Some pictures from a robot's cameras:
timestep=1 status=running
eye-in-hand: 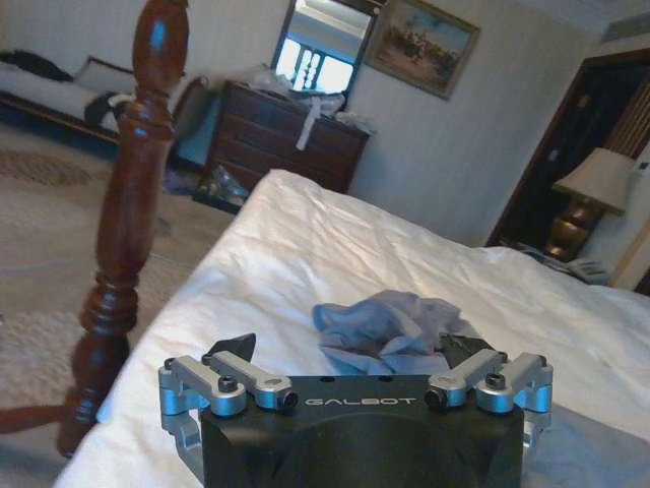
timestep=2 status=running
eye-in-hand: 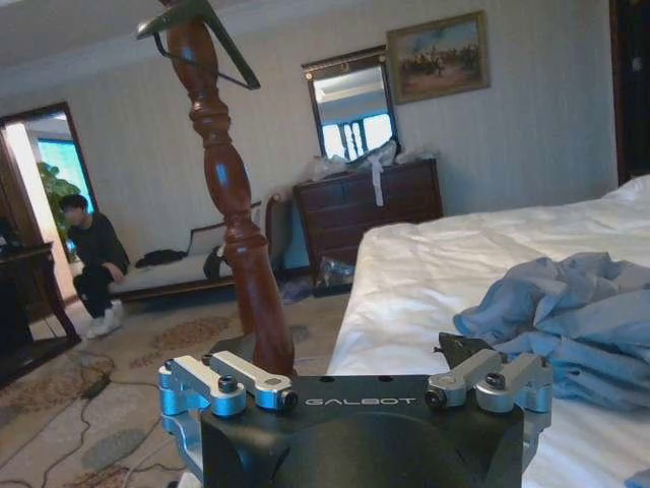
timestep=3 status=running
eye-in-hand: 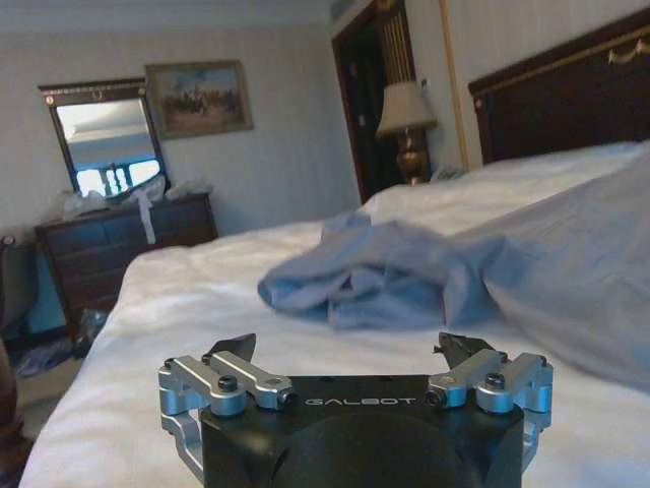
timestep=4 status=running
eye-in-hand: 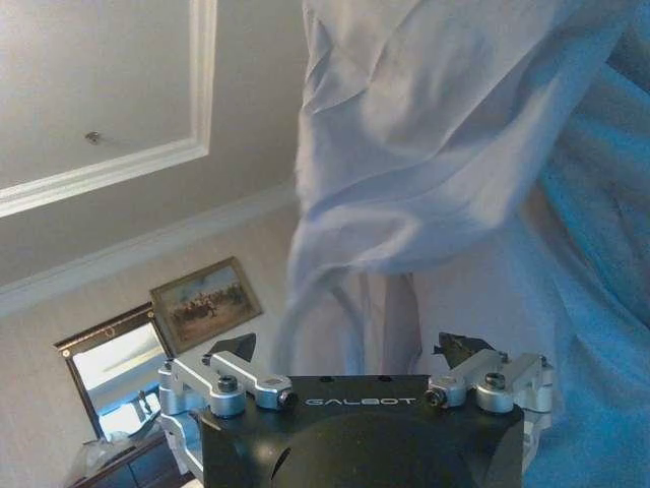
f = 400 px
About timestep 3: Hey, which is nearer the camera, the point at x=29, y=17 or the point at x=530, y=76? point at x=530, y=76
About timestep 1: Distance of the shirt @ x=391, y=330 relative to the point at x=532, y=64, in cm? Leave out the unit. 377
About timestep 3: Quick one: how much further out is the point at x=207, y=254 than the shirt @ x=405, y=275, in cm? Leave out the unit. 95
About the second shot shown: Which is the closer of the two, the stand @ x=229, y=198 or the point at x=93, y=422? stand @ x=229, y=198
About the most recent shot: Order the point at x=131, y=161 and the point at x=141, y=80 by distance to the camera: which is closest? point at x=141, y=80
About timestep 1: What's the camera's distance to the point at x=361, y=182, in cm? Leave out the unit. 377
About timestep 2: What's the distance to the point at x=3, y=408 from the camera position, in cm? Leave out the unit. 222
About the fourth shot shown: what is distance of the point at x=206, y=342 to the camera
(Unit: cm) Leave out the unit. 336
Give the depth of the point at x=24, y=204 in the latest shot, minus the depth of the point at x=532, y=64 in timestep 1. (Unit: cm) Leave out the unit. -97
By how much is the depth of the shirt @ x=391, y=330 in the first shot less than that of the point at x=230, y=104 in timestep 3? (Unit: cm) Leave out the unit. 302
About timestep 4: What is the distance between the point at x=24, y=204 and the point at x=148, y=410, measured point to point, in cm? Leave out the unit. 172
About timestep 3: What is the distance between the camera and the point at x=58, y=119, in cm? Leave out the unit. 303
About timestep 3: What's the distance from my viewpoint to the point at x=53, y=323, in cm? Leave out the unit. 316
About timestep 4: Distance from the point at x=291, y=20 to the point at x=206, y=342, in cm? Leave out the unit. 250
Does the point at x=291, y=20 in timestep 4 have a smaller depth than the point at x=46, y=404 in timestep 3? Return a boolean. False
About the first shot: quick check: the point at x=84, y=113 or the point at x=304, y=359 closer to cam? point at x=304, y=359
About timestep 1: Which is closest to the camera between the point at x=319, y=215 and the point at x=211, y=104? point at x=319, y=215
